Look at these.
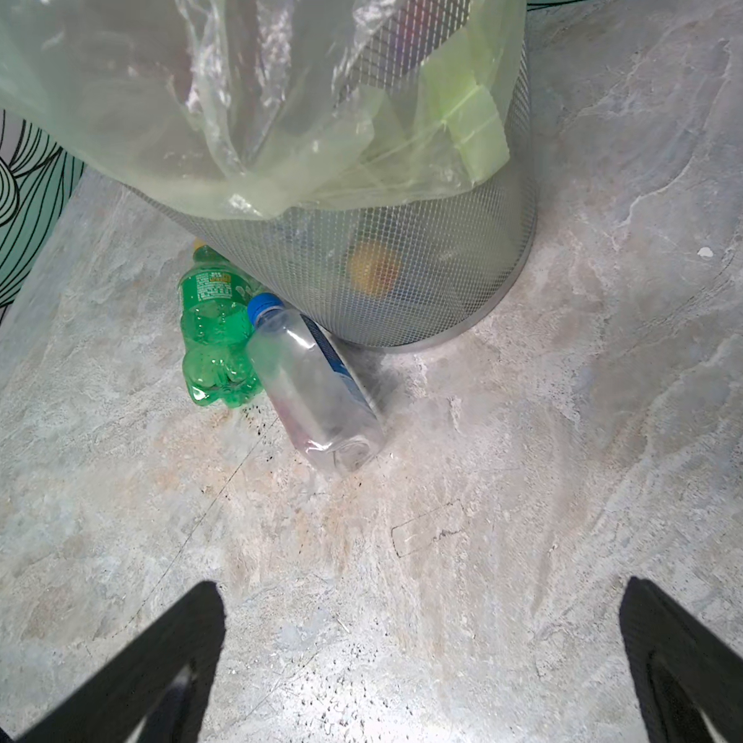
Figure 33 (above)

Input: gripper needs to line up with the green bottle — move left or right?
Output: Left
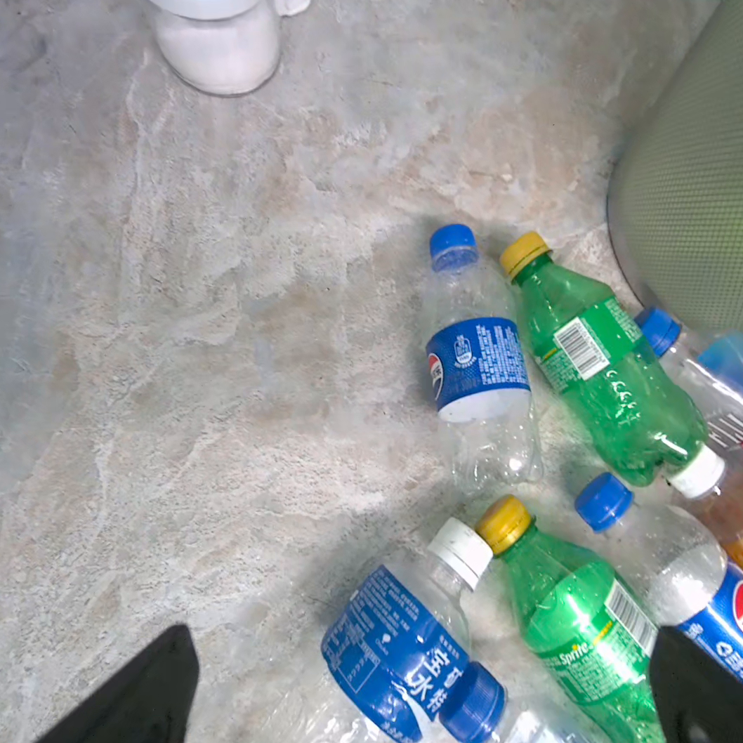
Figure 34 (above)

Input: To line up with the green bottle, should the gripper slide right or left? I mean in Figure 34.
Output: Right
